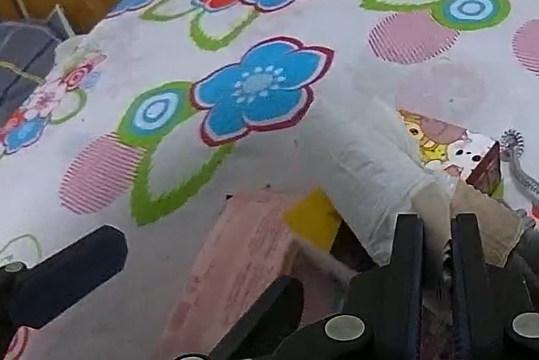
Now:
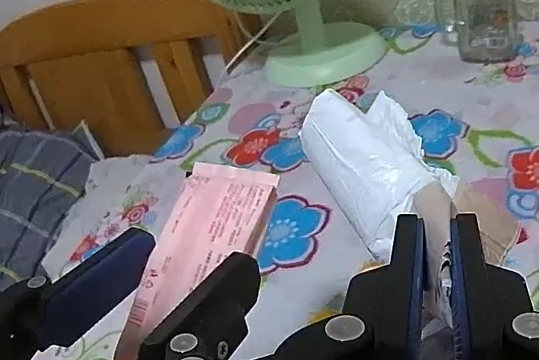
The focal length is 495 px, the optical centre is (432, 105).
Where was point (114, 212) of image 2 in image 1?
[51, 79]
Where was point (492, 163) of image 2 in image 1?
out of view
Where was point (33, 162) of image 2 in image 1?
[0, 53]
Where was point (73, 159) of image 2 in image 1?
[44, 47]
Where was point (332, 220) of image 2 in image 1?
[335, 65]
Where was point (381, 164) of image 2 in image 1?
moved
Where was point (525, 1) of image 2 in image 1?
out of view
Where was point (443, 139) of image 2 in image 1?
out of view
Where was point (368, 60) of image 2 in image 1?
out of view
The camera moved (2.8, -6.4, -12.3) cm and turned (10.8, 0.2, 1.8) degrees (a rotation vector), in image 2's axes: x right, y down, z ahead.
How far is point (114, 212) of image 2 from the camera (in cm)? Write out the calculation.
Same point in image 1: (51, 79)
Lens distortion: too large to triangulate
Depth ≈ 42.3 cm
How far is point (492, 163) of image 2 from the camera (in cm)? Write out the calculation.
Same point in image 1: out of view, so can't triangulate
Depth ≈ 43.9 cm
